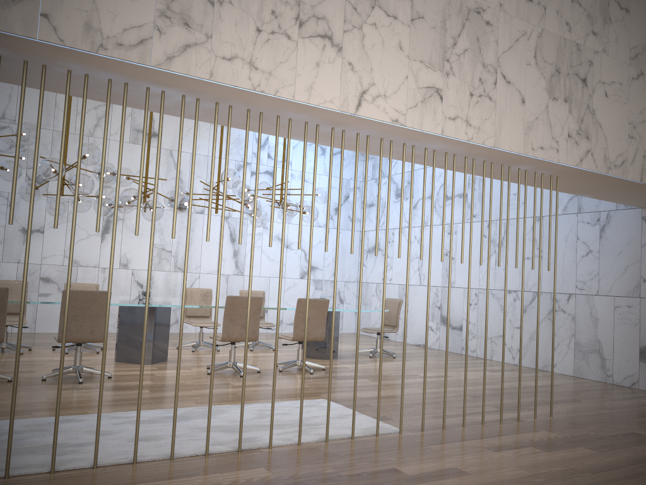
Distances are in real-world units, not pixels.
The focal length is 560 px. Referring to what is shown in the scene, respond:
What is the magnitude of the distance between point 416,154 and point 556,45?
173cm

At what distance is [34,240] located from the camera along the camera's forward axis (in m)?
10.2

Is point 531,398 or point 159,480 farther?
point 531,398

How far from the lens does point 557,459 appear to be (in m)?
4.21

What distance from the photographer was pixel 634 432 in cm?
520

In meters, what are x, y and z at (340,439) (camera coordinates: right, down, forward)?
(0.14, 1.55, 4.41)

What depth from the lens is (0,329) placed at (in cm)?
573

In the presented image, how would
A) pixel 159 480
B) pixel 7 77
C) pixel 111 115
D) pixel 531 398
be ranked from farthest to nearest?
pixel 111 115, pixel 531 398, pixel 7 77, pixel 159 480

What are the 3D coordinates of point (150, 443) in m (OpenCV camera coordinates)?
(-1.23, 1.43, 3.98)

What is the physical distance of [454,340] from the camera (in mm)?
10750

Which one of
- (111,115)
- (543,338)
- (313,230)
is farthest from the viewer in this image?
(313,230)

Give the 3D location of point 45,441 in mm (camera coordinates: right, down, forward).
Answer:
(-1933, 1380, 3891)

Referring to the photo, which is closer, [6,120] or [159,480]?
[159,480]

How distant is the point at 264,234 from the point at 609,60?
8142 mm

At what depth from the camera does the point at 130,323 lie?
7.50 meters

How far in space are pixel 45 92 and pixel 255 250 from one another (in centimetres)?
511

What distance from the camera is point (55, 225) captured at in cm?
340

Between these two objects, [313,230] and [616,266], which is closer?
[616,266]

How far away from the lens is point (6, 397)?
5.18 metres

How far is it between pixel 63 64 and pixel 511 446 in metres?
4.28

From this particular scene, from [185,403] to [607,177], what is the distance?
492 centimetres

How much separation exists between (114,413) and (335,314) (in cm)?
472

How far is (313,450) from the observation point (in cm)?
409
